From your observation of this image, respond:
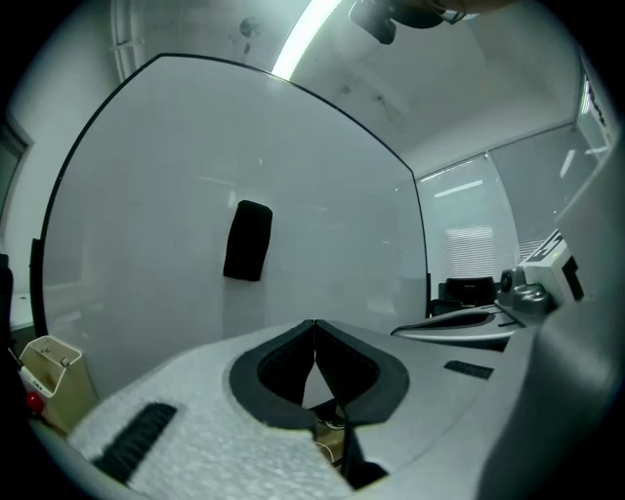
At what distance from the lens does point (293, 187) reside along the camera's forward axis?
0.272m

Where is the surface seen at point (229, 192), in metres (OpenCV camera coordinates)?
(-0.132, -0.090, 0.209)

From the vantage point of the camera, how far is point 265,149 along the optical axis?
0.813ft

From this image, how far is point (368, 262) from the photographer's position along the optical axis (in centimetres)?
36.2

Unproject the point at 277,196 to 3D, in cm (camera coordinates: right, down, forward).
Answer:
(-6.3, -9.4, 25.2)

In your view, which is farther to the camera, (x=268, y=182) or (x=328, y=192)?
(x=328, y=192)

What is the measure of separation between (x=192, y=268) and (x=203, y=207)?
0.295 ft

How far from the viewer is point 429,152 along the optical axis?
1414 mm

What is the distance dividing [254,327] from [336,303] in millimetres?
165

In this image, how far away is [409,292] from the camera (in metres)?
0.479

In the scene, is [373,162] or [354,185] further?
[373,162]

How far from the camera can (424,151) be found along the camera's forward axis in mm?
1470

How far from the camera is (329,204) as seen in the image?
12.41 inches

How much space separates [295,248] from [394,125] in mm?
2928

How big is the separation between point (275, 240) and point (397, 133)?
2.776m

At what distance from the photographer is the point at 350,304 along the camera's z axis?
1.022ft

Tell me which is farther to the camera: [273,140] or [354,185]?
[354,185]

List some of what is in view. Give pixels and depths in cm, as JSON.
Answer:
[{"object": "eraser", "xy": [246, 241], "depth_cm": 19.1}]
